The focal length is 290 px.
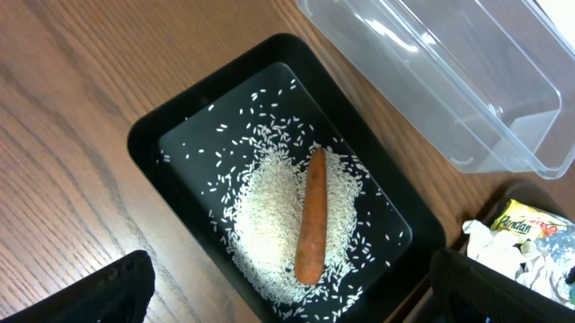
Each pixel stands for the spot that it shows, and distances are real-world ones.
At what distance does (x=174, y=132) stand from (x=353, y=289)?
0.237 metres

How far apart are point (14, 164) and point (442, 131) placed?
0.403 metres

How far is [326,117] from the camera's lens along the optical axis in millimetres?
312

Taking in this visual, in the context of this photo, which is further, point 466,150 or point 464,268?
point 466,150

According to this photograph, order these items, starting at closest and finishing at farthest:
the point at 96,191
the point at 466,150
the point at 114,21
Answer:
the point at 96,191, the point at 114,21, the point at 466,150

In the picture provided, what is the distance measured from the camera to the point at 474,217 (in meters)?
0.347

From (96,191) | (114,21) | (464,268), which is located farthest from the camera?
(114,21)

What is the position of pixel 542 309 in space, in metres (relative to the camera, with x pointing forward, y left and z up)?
(0.058, -0.051, -0.030)

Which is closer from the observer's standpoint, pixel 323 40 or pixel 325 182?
pixel 325 182

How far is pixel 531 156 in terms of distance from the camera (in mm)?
254

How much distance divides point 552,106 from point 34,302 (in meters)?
0.536

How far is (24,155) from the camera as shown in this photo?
9.76 inches

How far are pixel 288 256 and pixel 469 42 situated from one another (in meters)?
0.351

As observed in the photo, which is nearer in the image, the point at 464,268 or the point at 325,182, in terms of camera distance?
the point at 464,268

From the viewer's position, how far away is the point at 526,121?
336 mm

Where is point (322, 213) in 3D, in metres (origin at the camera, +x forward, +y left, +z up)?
(0.276, -0.031, -0.048)

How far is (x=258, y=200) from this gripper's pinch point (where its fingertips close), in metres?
0.191

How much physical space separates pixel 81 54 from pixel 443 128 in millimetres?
362

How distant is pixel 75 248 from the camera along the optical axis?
9.75 inches

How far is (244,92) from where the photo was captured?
295mm

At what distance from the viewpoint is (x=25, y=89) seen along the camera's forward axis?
0.254m

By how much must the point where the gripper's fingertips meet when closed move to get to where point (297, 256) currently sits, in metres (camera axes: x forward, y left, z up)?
(0.173, -0.008, -0.053)

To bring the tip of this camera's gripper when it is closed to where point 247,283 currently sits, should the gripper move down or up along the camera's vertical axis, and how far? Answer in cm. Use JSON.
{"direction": "down", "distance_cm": 8.0}

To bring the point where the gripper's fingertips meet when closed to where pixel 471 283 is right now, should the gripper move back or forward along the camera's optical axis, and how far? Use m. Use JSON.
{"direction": "back", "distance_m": 0.024}

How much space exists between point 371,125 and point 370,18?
0.114m

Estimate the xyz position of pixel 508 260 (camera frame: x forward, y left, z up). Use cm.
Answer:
(31.9, -24.2, -10.9)

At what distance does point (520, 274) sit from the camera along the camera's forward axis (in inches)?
12.82
